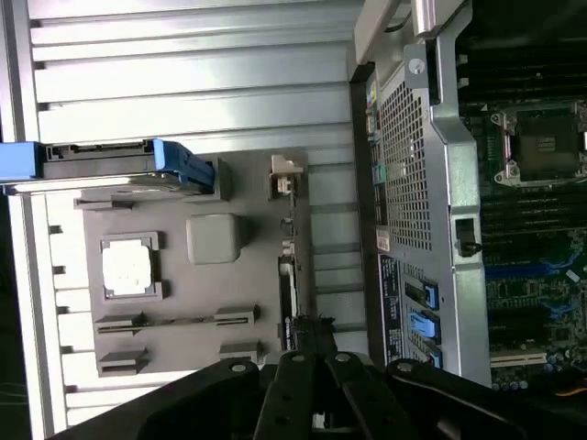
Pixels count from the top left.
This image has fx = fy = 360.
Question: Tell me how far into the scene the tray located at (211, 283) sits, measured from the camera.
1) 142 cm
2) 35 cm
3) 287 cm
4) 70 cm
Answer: 2

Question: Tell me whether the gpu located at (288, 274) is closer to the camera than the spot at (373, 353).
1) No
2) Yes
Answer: 2

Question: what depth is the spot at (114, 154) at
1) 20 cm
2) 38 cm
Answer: 1

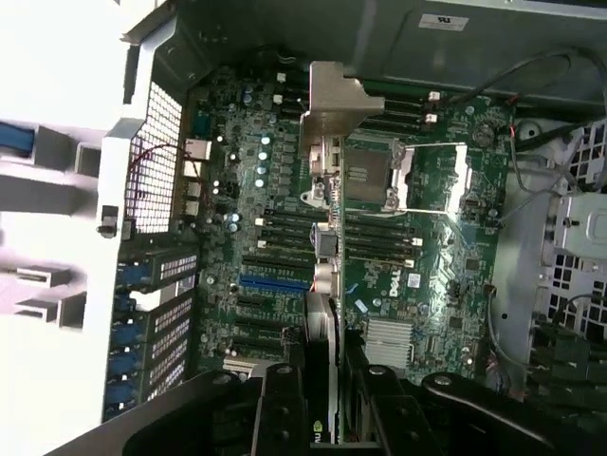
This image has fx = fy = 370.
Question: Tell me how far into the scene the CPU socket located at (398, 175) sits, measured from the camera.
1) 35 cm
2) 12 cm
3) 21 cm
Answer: 1

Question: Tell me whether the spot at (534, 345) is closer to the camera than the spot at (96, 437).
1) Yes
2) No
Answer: 2

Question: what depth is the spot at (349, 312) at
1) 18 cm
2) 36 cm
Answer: 2

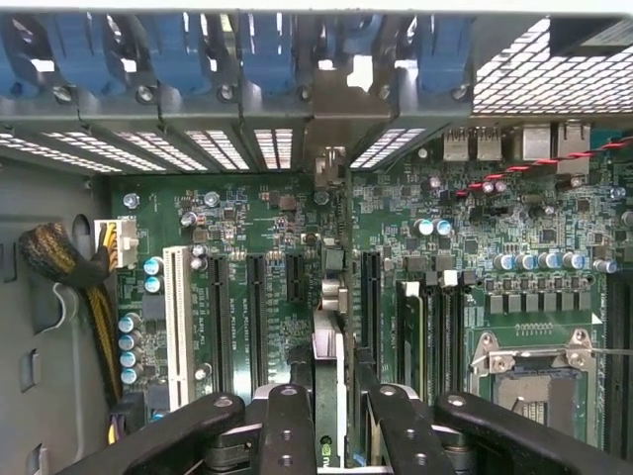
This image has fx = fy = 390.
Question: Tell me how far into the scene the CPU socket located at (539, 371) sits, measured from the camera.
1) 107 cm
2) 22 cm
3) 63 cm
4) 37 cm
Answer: 2

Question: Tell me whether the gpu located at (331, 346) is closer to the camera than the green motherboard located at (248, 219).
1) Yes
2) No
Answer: 1

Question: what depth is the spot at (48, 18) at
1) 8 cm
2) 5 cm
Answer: 1

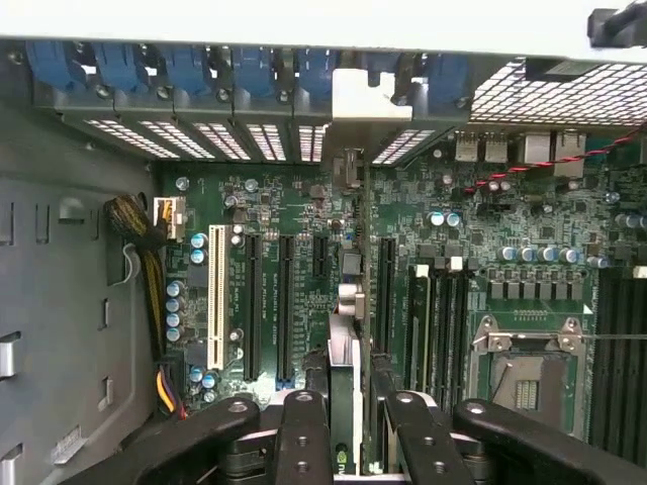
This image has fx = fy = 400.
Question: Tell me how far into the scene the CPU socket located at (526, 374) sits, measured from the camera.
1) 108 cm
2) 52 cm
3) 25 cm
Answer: 3

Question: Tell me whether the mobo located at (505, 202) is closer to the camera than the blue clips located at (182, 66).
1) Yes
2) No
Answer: 2

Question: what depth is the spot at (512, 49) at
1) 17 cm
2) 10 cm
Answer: 2

